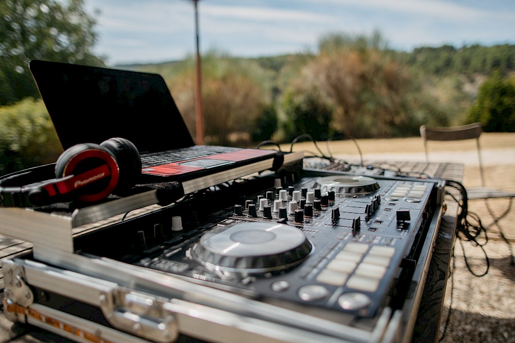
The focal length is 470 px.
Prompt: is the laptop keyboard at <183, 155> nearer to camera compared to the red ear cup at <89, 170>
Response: No

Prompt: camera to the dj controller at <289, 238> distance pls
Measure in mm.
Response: 559mm

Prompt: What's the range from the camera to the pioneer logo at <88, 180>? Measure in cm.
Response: 54.4cm

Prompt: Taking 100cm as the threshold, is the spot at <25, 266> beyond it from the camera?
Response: No

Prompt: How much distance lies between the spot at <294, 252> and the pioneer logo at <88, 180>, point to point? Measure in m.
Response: 0.251m

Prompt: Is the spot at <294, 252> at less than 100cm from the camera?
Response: Yes

